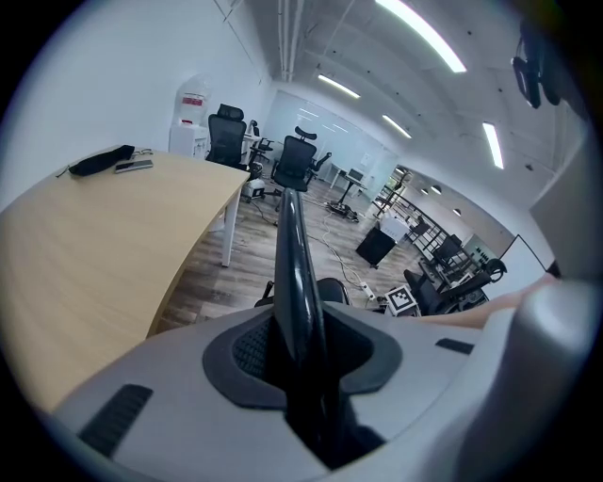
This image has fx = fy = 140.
(1) Does the camera see the surface at 398,276 from a shorter distance than the surface at 230,155?
Options: Yes | No
Solution: No
(2) How far is the surface at 415,255 from where the picture was taken?
Options: 5.7 metres | 3.3 metres
Solution: 3.3 metres
(3) The surface at 246,239 — depth?
Options: 0.5 metres | 0.9 metres | 0.3 metres | 1.4 metres
Solution: 1.4 metres
(4) Camera-to-surface at 386,262 range?
Options: 2.3 metres | 1.3 metres
Solution: 2.3 metres
(5) Find the real distance, not the image one, between the surface at 230,155 and the surface at 366,161.
Options: 5.2 metres | 3.3 metres
Solution: 5.2 metres
(6) Checking: how far is the surface at 227,129 from my camera right now?
Options: 1.4 metres | 0.7 metres
Solution: 1.4 metres
(7) Estimate how far from the lens the surface at 366,161 is.
Options: 32.0 metres | 17.2 metres | 9.2 metres | 4.9 metres
Solution: 4.9 metres
